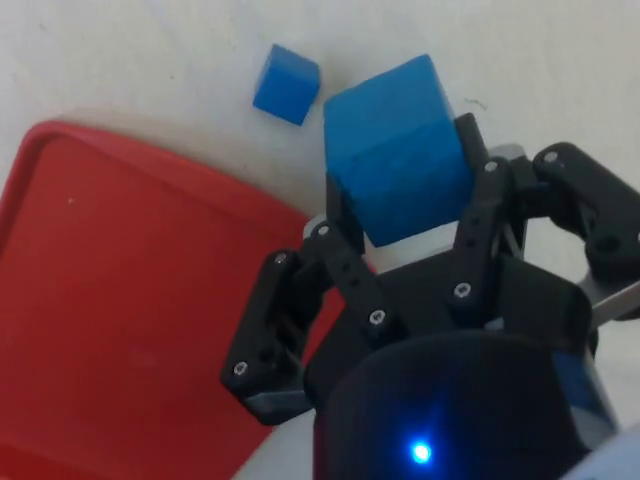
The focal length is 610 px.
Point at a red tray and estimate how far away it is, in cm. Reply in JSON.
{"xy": [134, 247], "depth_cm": 42.3}
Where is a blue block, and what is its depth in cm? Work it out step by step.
Location: (287, 89)
Endpoints: (275, 114), (301, 56)
Span in the image = √((301 - 275)² + (114 - 56)²) = 64 px
Real span ≈ 3.7 cm
Distance from the camera = focal length · real span / span in the image = 610 · 3.7 / 64 = 35.3 cm
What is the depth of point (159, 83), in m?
0.35
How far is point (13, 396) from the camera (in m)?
0.51
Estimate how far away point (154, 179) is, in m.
0.39
